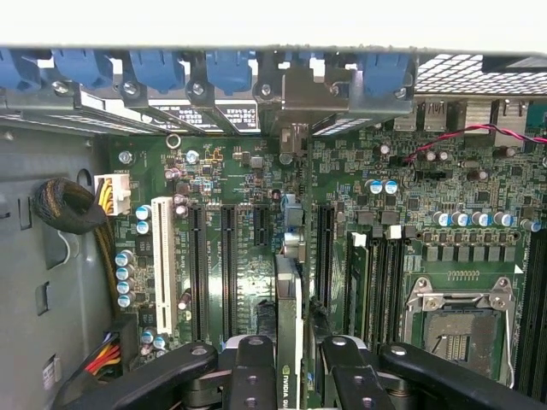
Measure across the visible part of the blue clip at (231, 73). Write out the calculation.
Physical size ≈ 1.2 cm
Edge pixels: (207, 73), (251, 73)
Size in the image = 251 − 207 = 44 px
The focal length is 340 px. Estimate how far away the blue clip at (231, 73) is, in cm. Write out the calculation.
Depth = focal length × physical size / size in the image = 340 × 1.2 / 44 = 9.3 cm
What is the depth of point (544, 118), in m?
0.21
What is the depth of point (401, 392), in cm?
9.3
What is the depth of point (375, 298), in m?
0.22
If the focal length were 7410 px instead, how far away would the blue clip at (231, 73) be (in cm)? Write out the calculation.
Depth = focal length × physical size / size in the image = 7410 × 1.2 / 44 = 202.1 cm
